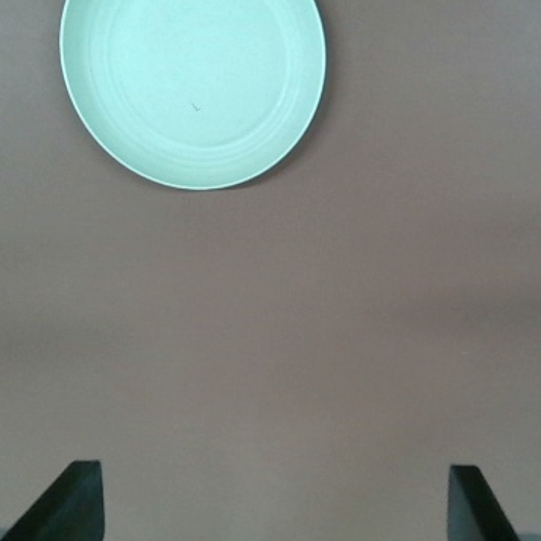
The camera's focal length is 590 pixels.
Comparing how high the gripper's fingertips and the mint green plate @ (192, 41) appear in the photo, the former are lower.
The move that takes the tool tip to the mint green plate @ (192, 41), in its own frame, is 98 mm to the left, 213 mm up and 382 mm forward.
